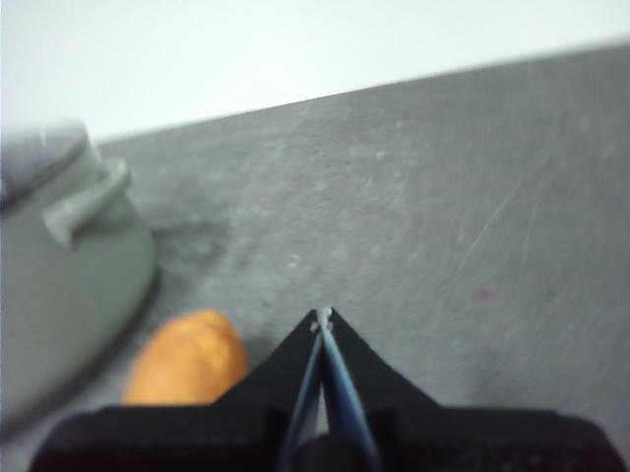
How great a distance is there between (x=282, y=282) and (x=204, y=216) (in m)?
0.184

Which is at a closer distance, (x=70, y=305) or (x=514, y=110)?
(x=70, y=305)

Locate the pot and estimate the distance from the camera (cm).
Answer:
[59,285], 29.3 cm

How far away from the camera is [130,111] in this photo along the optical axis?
0.877m

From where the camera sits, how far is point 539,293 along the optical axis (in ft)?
0.922

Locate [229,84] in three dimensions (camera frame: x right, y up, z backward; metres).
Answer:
(-0.168, 0.272, -0.803)

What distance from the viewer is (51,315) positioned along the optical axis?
0.291m

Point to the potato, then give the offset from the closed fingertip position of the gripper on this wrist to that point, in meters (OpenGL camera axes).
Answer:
(188, 361), offset (-0.068, -0.039, -0.092)

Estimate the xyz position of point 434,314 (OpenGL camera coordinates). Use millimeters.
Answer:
(73, -52, -291)

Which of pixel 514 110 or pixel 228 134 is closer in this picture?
pixel 514 110

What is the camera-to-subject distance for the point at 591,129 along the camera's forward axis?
432 mm

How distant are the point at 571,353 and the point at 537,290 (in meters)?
0.051

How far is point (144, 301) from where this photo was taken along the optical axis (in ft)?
1.236

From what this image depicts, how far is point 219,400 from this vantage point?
3.11 inches

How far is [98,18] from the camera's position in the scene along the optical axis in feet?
2.528

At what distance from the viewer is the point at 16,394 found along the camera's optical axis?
285 millimetres

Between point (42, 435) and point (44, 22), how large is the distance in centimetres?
77.6

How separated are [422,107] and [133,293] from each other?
43.9 cm

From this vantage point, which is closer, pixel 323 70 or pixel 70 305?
pixel 70 305
